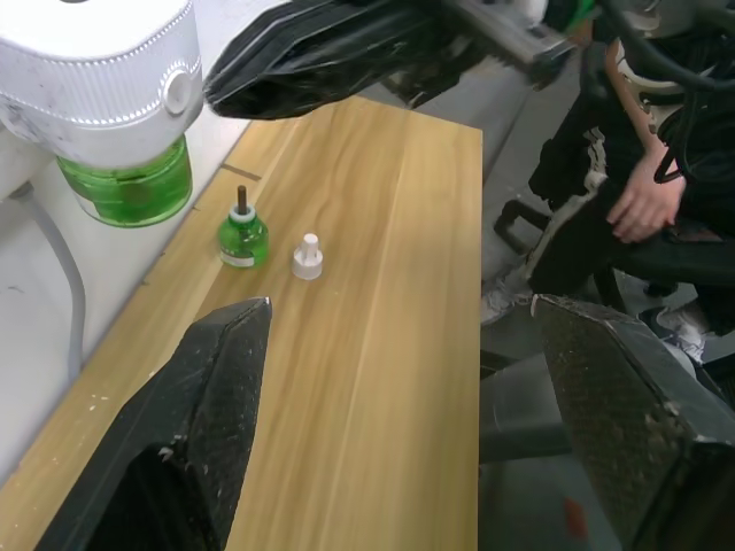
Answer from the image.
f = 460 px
[request] For a 3.5 cm opening, is the white cap narrow enough?
1) No
2) Yes
[reply] 2
[request] What's the as-the-crow-flies distance from the white cap to the seated person?
1) 68.3 cm
2) 38.5 cm
[reply] 1
